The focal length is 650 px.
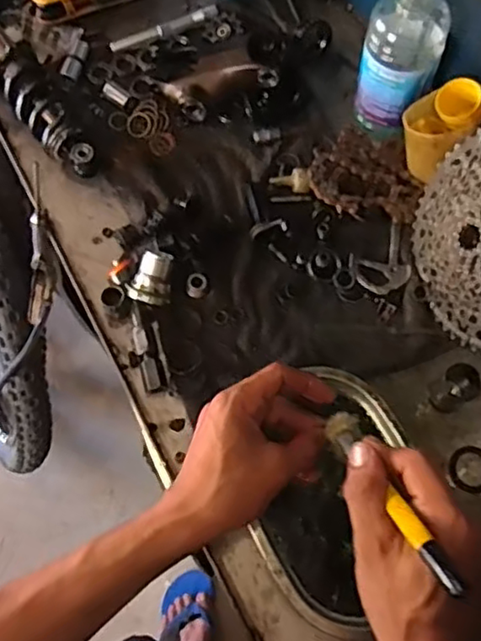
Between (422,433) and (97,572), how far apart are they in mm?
325

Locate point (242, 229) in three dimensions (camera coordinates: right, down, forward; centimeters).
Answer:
(0.2, -9.1, 64.3)

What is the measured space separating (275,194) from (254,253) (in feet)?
0.237

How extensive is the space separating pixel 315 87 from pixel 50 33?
30.9 centimetres

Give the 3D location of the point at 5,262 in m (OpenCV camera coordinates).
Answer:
(-0.327, -0.081, 0.899)

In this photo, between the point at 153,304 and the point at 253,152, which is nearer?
the point at 153,304

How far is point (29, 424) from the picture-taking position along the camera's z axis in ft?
3.260

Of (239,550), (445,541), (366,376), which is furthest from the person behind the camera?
(366,376)

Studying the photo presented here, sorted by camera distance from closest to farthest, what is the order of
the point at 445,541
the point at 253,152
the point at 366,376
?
1. the point at 445,541
2. the point at 366,376
3. the point at 253,152

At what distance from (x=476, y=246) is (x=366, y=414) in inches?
6.93

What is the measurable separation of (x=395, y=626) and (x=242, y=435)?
0.147 m

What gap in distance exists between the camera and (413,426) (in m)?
0.601

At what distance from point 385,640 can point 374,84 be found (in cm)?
49.4

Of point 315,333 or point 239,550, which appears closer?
point 239,550

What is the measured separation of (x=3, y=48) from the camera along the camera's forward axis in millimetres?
685

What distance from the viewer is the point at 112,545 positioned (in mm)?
413

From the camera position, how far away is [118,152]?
680mm

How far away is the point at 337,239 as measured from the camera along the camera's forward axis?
64.2 cm

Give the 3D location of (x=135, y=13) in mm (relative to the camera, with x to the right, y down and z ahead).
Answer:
(-123, -360, 755)

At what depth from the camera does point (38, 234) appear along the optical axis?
64.2 centimetres

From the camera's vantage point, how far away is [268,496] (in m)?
0.440

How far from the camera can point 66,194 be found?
68.0cm

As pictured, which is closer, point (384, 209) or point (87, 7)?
point (384, 209)
